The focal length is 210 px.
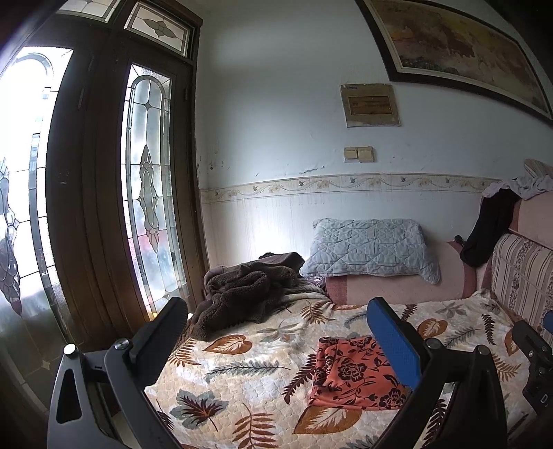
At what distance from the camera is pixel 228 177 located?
53.86 inches

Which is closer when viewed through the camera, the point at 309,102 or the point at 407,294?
the point at 407,294

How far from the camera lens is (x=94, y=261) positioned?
665 mm

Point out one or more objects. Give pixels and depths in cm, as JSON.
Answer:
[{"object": "cloth", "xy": [353, 373], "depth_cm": 42.7}]

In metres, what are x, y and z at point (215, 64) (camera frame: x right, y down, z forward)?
(-0.467, -1.328, 1.174)

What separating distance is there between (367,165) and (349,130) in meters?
0.228

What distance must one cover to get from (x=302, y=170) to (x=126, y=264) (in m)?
1.089

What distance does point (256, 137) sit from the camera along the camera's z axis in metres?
1.240

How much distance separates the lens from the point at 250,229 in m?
1.388

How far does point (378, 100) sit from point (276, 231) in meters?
1.047

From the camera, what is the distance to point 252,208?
1353mm

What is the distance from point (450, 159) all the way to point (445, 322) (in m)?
0.911

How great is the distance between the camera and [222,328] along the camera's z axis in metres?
0.739

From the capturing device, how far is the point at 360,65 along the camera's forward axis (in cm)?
90.3

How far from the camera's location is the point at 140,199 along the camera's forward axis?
3.084 ft

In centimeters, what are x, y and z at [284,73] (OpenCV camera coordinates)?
(5.8, -105.6, 106.6)

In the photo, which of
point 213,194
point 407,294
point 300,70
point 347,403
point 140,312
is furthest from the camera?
point 213,194

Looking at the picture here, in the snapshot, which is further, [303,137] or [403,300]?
[303,137]
